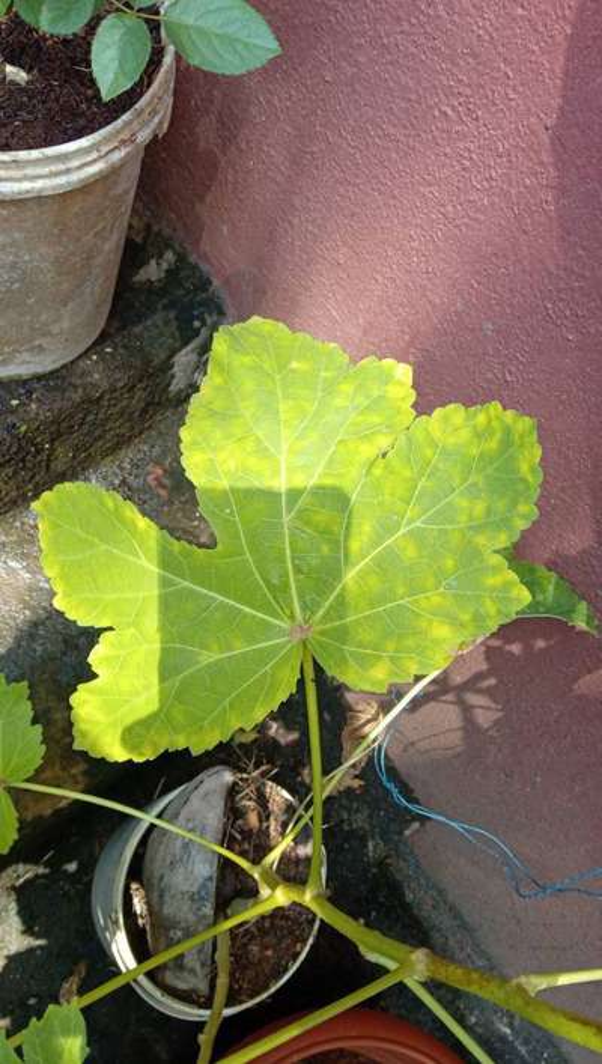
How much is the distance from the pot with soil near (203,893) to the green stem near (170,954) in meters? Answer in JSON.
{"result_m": 0.172}
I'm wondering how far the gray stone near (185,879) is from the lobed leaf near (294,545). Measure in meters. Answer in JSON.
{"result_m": 0.280}
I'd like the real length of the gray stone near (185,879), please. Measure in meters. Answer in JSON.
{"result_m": 0.129}
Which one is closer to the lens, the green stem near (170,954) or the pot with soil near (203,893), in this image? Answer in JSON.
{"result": "green stem"}
